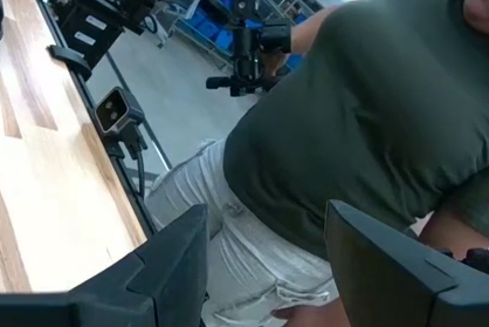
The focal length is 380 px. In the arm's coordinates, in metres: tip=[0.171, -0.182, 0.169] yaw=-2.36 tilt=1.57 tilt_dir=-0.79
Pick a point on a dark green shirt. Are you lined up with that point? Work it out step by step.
Dark green shirt: pixel (380, 124)
Spot straight below the gripper: below the image
Error right in the image ≈ 0.189 m
Error up in the image ≈ 0.384 m
Image right, in the arm's axes = (cos(yaw), sin(yaw)) = (cos(-2.36), sin(-2.36)) = (-0.710, -0.704)
Image up, in the arm's axes = (-sin(yaw), cos(yaw)) = (0.704, -0.710)
Move = error right * image right + error up * image up = 0.189 * (-0.710, -0.704) + 0.384 * (0.704, -0.710) = (0.136, -0.406) m
New position = tip + move = (0.171, -0.182) + (0.136, -0.406) = (0.307, -0.588) m
Distance to move = sqrt(0.136^2 + (-0.406)^2) = 0.428 m
Lined up (within 0.02 m)? 0.428 >= 0.02, so no
